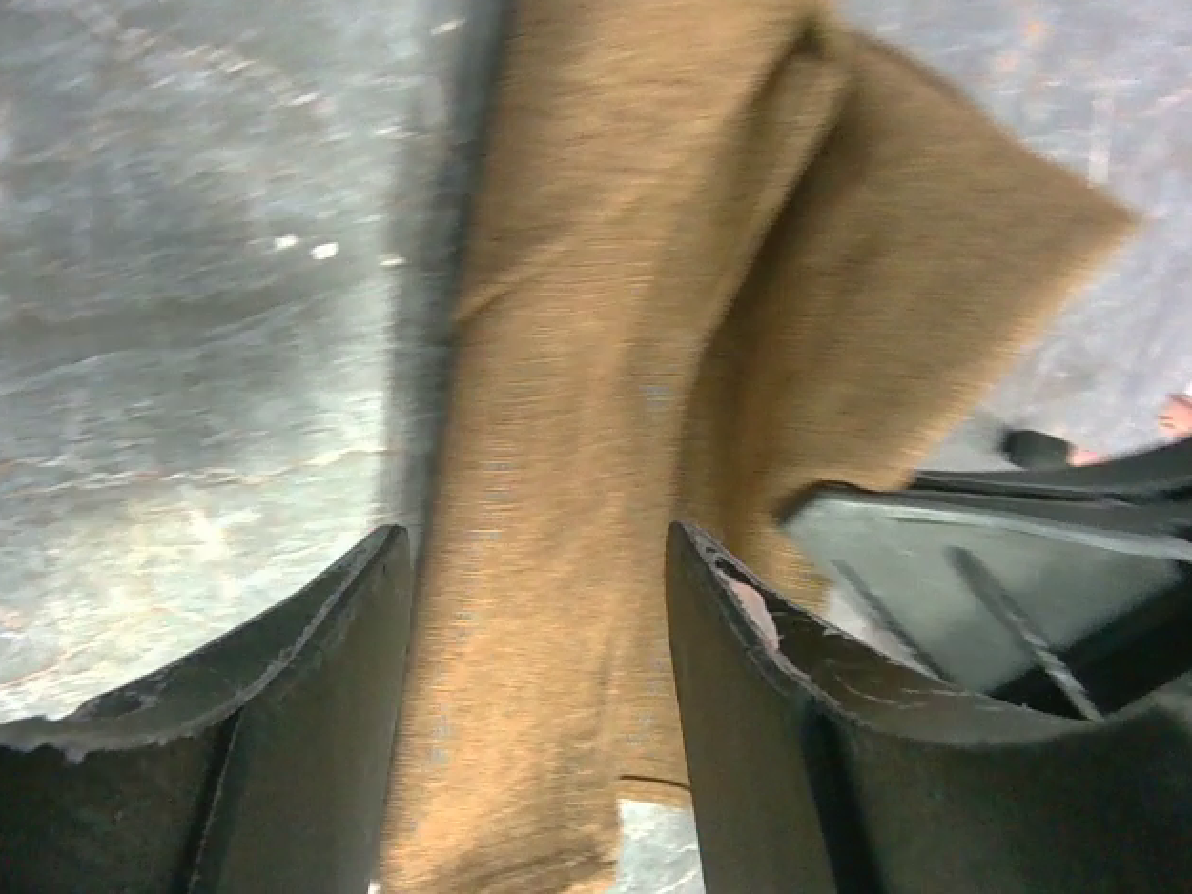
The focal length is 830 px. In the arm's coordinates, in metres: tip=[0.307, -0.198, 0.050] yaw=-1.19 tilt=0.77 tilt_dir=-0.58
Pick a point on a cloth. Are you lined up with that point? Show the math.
Cloth: at (782, 250)
Spot straight below the gripper: (414, 456)
Gap right in the image ≈ 0.079 m
Gap up in the image ≈ 0.038 m
Image right, in the arm's axes = (cos(yaw), sin(yaw)) = (cos(-1.19), sin(-1.19)) = (0.372, -0.928)
Image up, in the arm's axes = (-sin(yaw), cos(yaw)) = (0.928, 0.372)
Move = gap right × image right + gap up × image up = 0.079 × (0.372, -0.928) + 0.038 × (0.928, 0.372) = (0.065, -0.059) m
Goal = tip + move = (0.307, -0.198) + (0.065, -0.059) = (0.372, -0.257) m
Distance to move = √(0.065² + (-0.059)²) = 0.088 m
Lined up (within 0.02 m)? 0.088 ≥ 0.02, so no
